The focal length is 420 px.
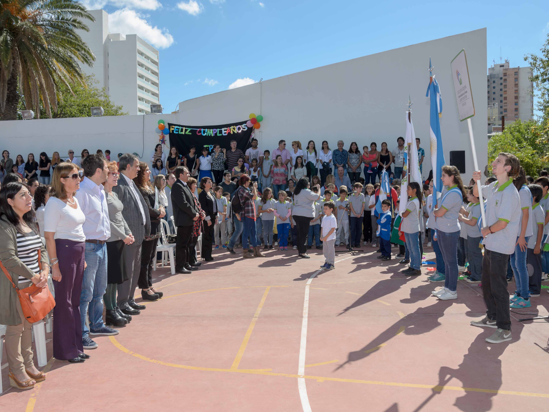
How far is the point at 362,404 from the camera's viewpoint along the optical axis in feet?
11.1

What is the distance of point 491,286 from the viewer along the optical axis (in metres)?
4.69

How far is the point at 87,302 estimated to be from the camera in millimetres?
4604

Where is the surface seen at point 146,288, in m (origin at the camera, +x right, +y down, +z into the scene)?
(-2.02, 1.31, 6.68)

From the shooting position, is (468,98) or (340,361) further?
(468,98)

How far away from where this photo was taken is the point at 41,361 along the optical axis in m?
4.31

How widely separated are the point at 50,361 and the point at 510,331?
501 cm

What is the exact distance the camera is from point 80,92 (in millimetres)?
43743

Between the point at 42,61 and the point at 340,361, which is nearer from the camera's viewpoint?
the point at 340,361

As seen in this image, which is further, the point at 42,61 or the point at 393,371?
the point at 42,61

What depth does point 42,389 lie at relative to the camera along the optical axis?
3812 mm

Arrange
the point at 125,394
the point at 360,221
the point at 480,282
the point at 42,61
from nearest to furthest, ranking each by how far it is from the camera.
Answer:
the point at 125,394 → the point at 480,282 → the point at 360,221 → the point at 42,61

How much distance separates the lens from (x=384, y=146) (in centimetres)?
1450

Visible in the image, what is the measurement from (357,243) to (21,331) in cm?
936

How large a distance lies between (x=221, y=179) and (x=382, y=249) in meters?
7.78

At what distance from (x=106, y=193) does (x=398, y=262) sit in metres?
6.58

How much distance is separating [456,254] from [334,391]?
3.60m

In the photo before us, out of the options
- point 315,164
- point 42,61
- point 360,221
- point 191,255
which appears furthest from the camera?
point 42,61

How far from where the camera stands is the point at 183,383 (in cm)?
383

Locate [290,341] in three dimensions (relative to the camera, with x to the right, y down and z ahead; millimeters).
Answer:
(182, 1540, 4755)

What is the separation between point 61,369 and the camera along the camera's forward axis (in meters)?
4.23

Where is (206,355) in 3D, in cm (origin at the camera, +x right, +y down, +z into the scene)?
(-72, 158, 446)

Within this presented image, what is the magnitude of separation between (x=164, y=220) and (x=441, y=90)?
11.1 meters
